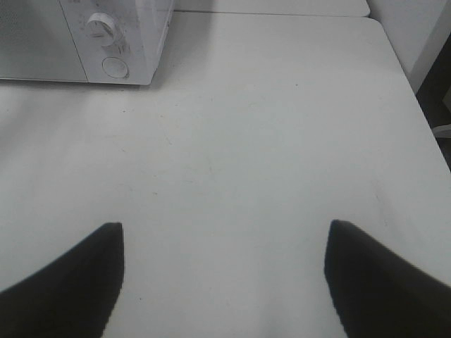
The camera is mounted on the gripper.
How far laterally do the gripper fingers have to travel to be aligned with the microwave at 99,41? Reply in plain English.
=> The horizontal offset in the image from the tool tip to the microwave at 99,41 is 15.1 centimetres left.
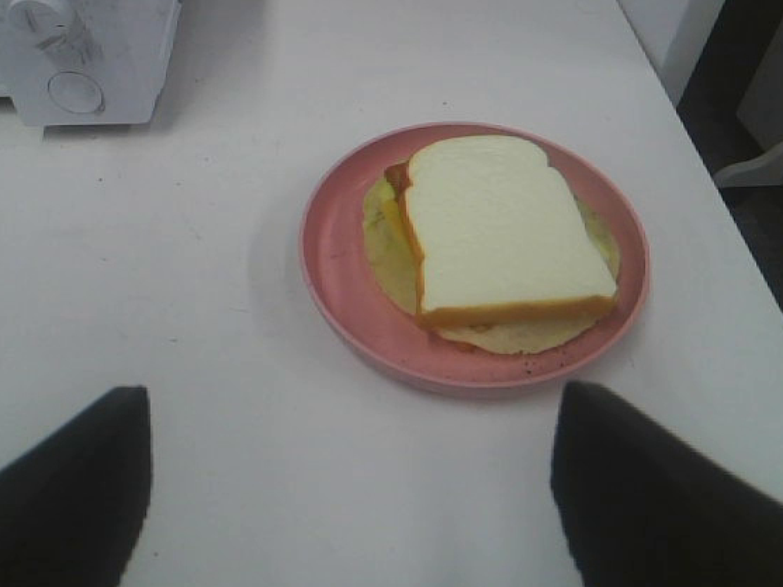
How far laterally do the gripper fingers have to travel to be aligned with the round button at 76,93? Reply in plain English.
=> The horizontal offset in the image from the tool tip to the round button at 76,93 is 18.3 centimetres left.
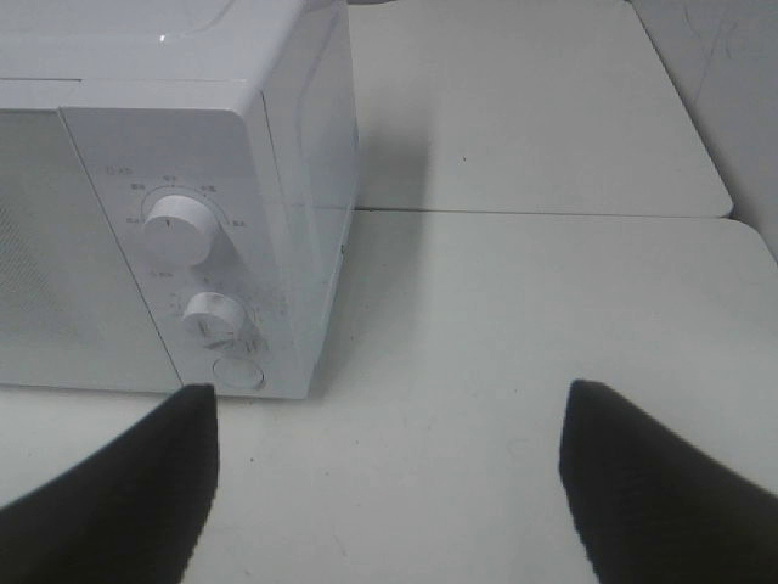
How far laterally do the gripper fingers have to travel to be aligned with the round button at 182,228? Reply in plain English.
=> The horizontal offset in the image from the tool tip to the round button at 182,228 is 10.4 centimetres left.
